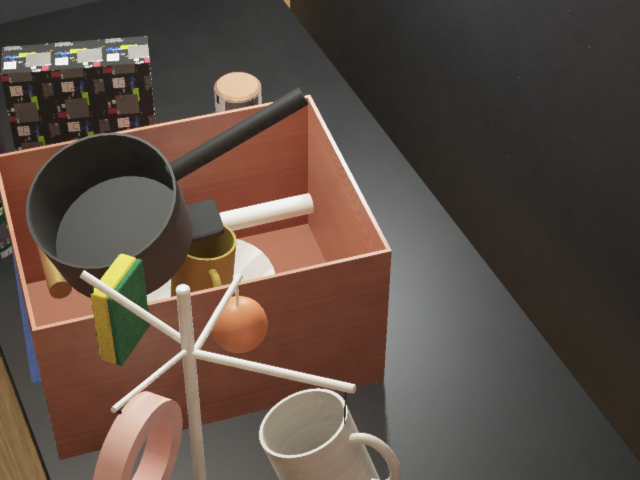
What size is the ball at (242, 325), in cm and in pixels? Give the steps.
Real size ≈ 5.4 cm
Edges: (228, 350), (256, 302)
Size in the image = √((256 − 228)² + (350 − 302)²) = 56 px
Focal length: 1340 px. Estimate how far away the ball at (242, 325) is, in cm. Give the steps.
Distance from the camera = focal length × real size / size in the image = 1340 × 5.4 / 56 = 129.2 cm
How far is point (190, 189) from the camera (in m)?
1.74
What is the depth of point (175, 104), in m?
2.04
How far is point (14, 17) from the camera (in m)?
2.20
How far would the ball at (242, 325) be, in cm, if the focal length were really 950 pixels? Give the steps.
Distance from the camera = focal length × real size / size in the image = 950 × 5.4 / 56 = 91.6 cm
